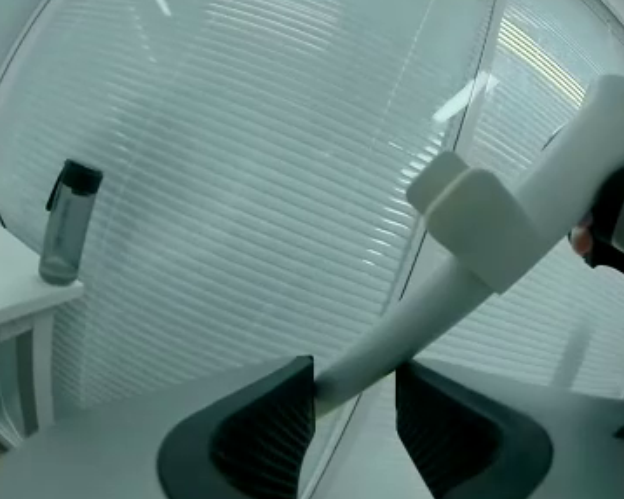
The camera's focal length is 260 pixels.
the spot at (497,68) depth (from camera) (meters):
0.429
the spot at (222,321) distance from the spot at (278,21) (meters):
0.609
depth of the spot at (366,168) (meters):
0.466
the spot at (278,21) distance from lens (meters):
0.434
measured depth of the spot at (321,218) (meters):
0.477
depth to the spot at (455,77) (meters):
0.438
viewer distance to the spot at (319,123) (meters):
0.459
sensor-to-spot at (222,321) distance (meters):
0.500
